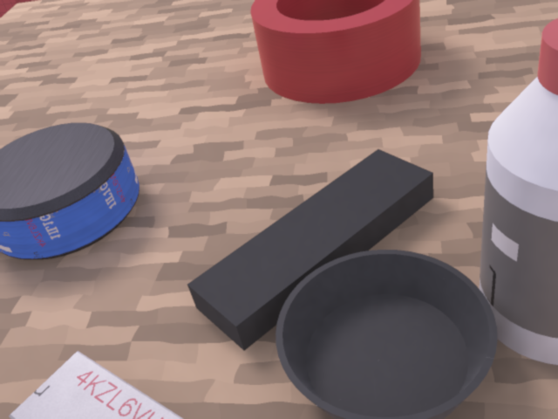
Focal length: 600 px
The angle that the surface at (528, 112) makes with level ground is 57°.
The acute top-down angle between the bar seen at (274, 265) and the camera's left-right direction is 41°.
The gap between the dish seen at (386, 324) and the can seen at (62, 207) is 12 cm.
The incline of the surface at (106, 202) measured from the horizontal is 90°.
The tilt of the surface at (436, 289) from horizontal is 69°.
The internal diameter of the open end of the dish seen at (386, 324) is 7 cm.
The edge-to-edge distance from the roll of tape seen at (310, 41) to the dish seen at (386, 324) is 16 cm.
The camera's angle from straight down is 51°.
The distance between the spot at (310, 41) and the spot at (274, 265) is 16 cm.
